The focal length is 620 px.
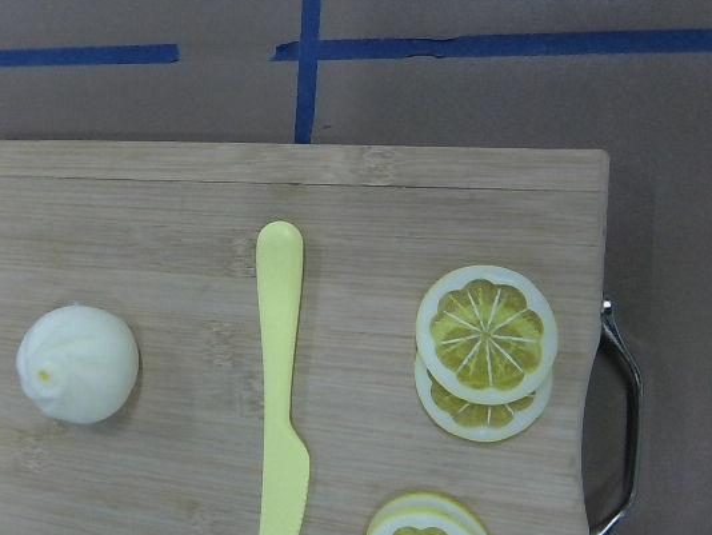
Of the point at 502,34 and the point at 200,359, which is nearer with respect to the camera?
the point at 502,34

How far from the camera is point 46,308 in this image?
1.069 feet

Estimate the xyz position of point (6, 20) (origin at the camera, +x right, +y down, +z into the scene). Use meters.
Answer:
(-0.200, -0.141, 0.346)

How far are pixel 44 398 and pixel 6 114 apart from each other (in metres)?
0.17

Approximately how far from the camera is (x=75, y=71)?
1.102 ft

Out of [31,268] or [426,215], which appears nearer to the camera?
[426,215]

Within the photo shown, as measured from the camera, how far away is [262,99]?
0.31m

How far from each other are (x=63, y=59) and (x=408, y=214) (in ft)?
0.71

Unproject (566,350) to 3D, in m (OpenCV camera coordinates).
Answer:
(0.089, 0.035, 0.262)

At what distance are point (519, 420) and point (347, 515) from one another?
91 mm

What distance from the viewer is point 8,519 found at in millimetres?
336

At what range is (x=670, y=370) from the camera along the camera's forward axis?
0.27m

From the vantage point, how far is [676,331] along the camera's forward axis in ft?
0.88

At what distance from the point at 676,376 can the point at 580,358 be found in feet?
0.15

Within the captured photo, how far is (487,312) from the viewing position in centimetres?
26.3

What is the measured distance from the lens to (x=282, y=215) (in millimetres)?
293

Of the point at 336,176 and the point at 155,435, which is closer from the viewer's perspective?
the point at 336,176

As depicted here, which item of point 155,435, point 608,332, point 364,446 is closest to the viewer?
point 608,332

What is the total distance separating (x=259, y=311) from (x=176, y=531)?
11.9 cm

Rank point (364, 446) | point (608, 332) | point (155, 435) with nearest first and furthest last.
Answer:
point (608, 332) < point (364, 446) < point (155, 435)

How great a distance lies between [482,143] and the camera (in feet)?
0.93

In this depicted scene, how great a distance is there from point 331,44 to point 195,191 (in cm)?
9.9

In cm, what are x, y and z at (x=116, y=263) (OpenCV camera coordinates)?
(-12.2, -0.2, 31.5)
